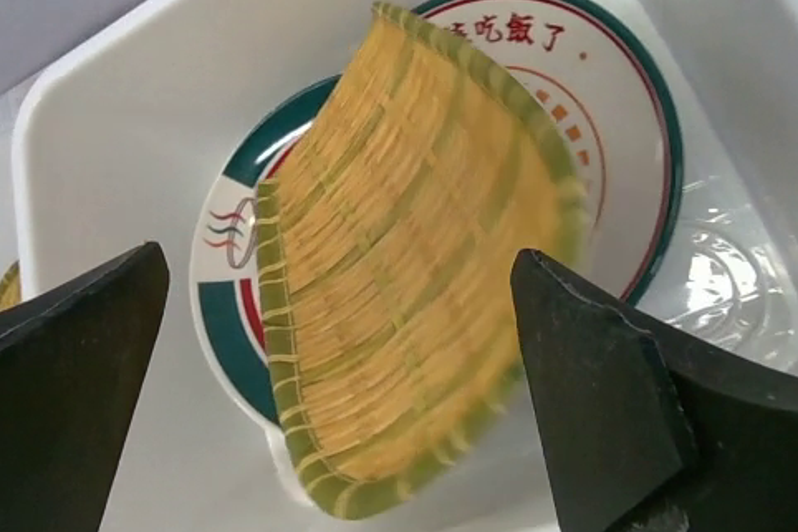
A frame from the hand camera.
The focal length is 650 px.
Query: how far from the white plastic bin at (x=166, y=65) are the gripper tips right now
Result: around 0.243 meters
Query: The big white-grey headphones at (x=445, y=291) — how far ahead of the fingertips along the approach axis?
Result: not in this picture
